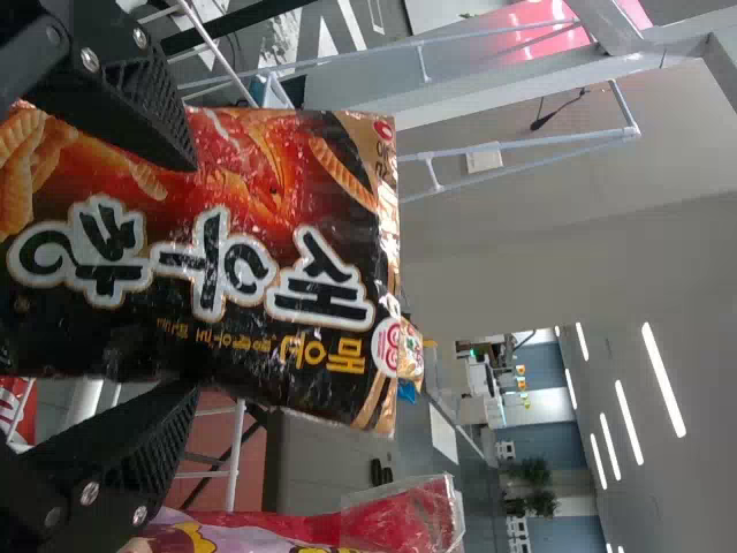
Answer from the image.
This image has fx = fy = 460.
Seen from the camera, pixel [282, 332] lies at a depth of 165 mm.
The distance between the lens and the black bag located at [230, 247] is 164 mm.
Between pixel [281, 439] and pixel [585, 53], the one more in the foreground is pixel [585, 53].
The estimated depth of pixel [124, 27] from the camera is 118 mm.
